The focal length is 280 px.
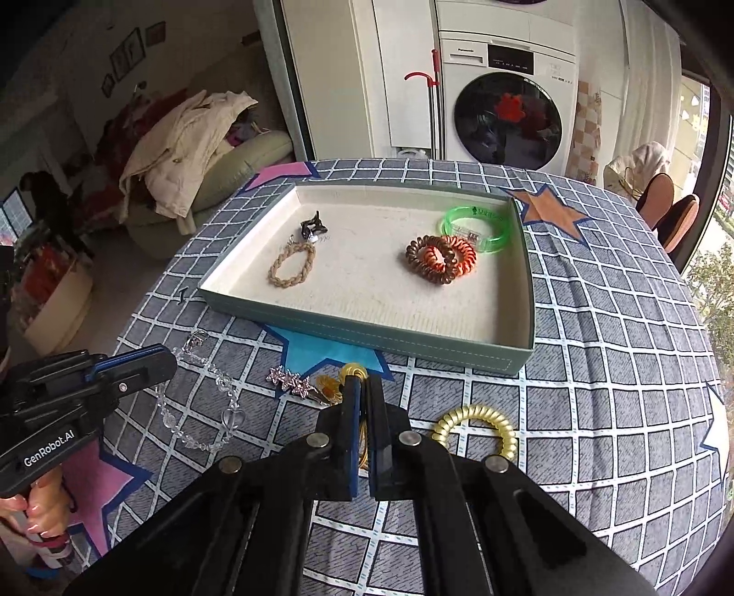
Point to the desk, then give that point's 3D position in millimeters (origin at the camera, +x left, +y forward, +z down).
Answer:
(596, 390), at (-188, 158, 61)

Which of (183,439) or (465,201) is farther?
(465,201)

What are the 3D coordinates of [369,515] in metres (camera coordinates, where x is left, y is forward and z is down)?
(-0.006, 0.140, 0.123)

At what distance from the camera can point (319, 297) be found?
0.25 meters

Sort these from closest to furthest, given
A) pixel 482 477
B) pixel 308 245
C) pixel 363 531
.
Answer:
pixel 482 477
pixel 363 531
pixel 308 245

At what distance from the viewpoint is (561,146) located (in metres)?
0.85

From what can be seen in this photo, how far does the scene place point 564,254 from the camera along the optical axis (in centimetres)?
25.3

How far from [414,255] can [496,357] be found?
0.408ft

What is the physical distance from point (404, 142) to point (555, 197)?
1082 mm

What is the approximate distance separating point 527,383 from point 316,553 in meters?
0.19

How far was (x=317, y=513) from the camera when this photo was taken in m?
0.14

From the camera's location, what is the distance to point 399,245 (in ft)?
0.94

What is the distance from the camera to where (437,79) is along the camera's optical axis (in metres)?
0.73

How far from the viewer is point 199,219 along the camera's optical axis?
99.2 centimetres

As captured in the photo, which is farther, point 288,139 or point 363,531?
point 288,139

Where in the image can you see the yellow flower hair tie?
(350,372)

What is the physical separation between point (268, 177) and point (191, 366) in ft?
1.35

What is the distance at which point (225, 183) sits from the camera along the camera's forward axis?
85.8cm

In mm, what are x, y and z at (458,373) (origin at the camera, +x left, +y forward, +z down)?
(-72, 193, 44)
